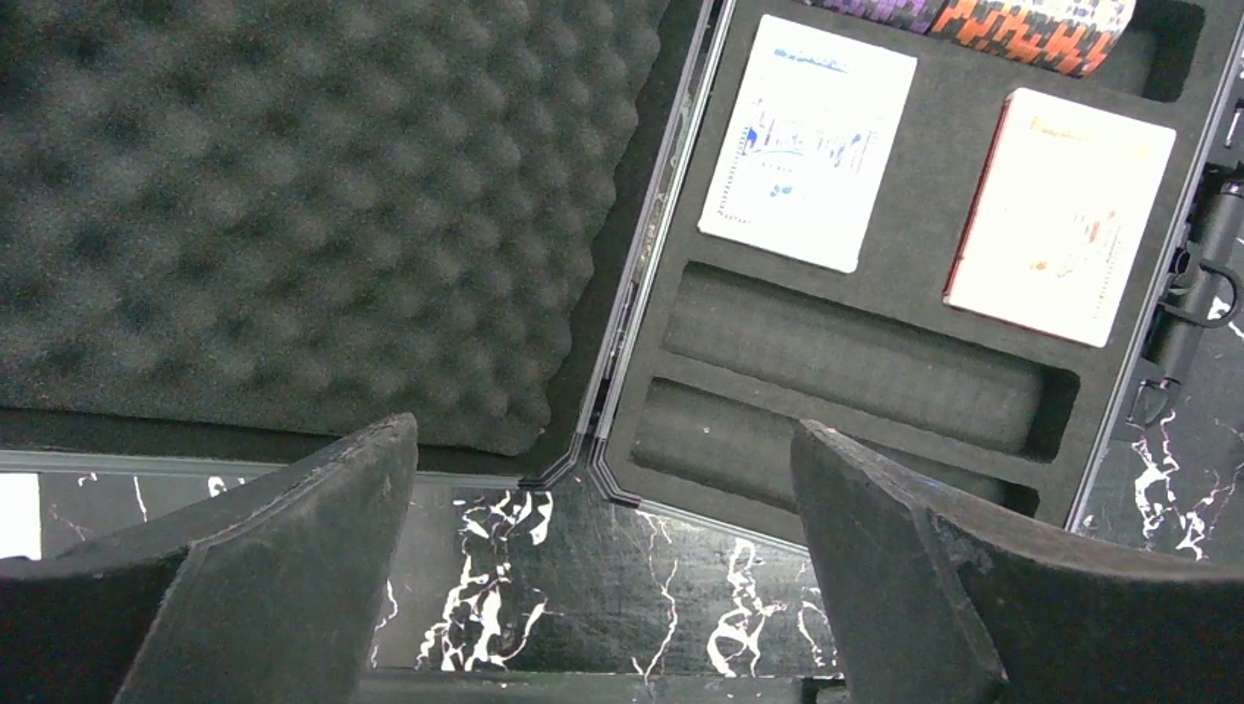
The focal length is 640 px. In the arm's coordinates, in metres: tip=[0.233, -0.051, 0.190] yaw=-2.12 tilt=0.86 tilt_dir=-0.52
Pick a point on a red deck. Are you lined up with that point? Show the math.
Red deck: pixel (1059, 213)
Spot straight below the gripper: (612, 394)
Offset right in the picture ≈ 0.180 m
Offset up in the picture ≈ 0.075 m
Picture right, in the arm's axes = (cos(yaw), sin(yaw)) = (cos(-2.12), sin(-2.12)) = (-0.522, -0.853)
Picture up, in the arm's axes = (-sin(yaw), cos(yaw)) = (0.853, -0.522)
Move = offset right × picture right + offset up × picture up = 0.180 × (-0.522, -0.853) + 0.075 × (0.853, -0.522) = (-0.030, -0.193) m
New position = tip + move = (0.233, -0.051) + (-0.030, -0.193) = (0.203, -0.244) m
Length of the move = √((-0.030)² + (-0.193)²) = 0.195 m
Lined up (within 0.02 m)? 0.195 ≥ 0.02, so no
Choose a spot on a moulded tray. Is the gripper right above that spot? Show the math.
Moulded tray: pixel (864, 368)
Spot straight below the gripper: (612, 394)
Offset right in the picture ≈ 0.114 m
Offset up in the picture ≈ 0.011 m
Picture right, in the arm's axes = (cos(yaw), sin(yaw)) = (cos(-2.12), sin(-2.12)) = (-0.522, -0.853)
Picture up, in the arm's axes = (-sin(yaw), cos(yaw)) = (0.853, -0.522)
Move = offset right × picture right + offset up × picture up = 0.114 × (-0.522, -0.853) + 0.011 × (0.853, -0.522) = (-0.050, -0.103) m
New position = tip + move = (0.233, -0.051) + (-0.050, -0.103) = (0.183, -0.154) m
Length of the move = √((-0.050)² + (-0.103)²) = 0.114 m
Lined up (within 0.02 m)? 0.114 ≥ 0.02, so no
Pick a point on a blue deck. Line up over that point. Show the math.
Blue deck: pixel (807, 138)
Spot straight below the gripper: (612, 394)
Offset right in the picture ≈ 0.078 m
Offset up in the picture ≈ 0.105 m
Picture right, in the arm's axes = (cos(yaw), sin(yaw)) = (cos(-2.12), sin(-2.12)) = (-0.522, -0.853)
Picture up, in the arm's axes = (-sin(yaw), cos(yaw)) = (0.853, -0.522)
Move = offset right × picture right + offset up × picture up = 0.078 × (-0.522, -0.853) + 0.105 × (0.853, -0.522) = (0.049, -0.121) m
New position = tip + move = (0.233, -0.051) + (0.049, -0.121) = (0.282, -0.172) m
Length of the move = √(0.049² + (-0.121)²) = 0.131 m
Lined up before moving (within 0.02 m)? 0.131 ≥ 0.02, so no
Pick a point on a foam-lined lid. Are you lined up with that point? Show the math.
Foam-lined lid: pixel (294, 192)
Spot straight below the gripper: (612, 394)
Offset right in the picture ≈ -0.097 m
Offset up in the picture ≈ 0.067 m
Picture right, in the arm's axes = (cos(yaw), sin(yaw)) = (cos(-2.12), sin(-2.12)) = (-0.522, -0.853)
Picture up, in the arm's axes = (-sin(yaw), cos(yaw)) = (0.853, -0.522)
Move = offset right × picture right + offset up × picture up = -0.097 × (-0.522, -0.853) + 0.067 × (0.853, -0.522) = (0.108, 0.048) m
New position = tip + move = (0.233, -0.051) + (0.108, 0.048) = (0.341, -0.003) m
Length of the move = √(0.108² + 0.048²) = 0.118 m
Lined up (within 0.02 m)? 0.118 ≥ 0.02, so no
